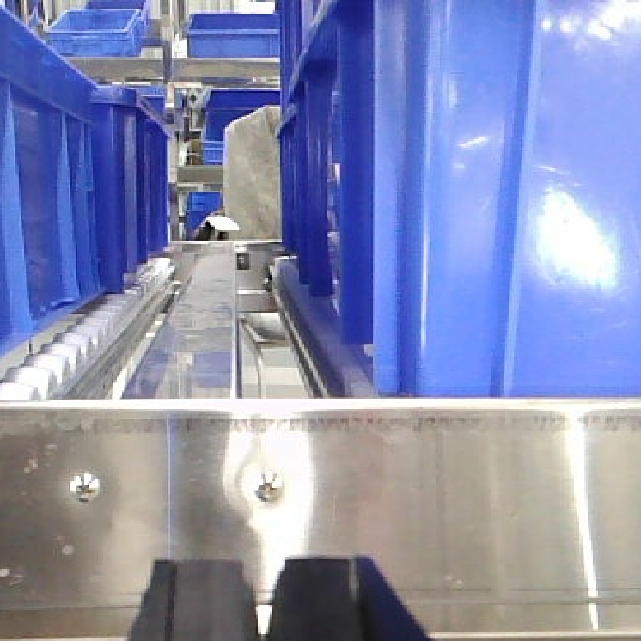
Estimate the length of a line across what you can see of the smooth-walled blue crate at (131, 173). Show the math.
Real span ≈ 16.7 cm
Edge pixels: (131, 90), (131, 270)
Apparent span = 270 - 90 = 180 px
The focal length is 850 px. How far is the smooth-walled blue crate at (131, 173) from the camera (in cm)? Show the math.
Depth = focal length * real span / apparent span = 850 * 16.7 / 180 = 78.9 cm
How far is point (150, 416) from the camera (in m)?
0.26
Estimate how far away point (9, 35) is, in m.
0.40
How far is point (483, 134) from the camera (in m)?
0.27
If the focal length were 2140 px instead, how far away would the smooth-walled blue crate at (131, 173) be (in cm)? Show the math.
Depth = focal length * real span / apparent span = 2140 * 16.7 / 180 = 198.5 cm
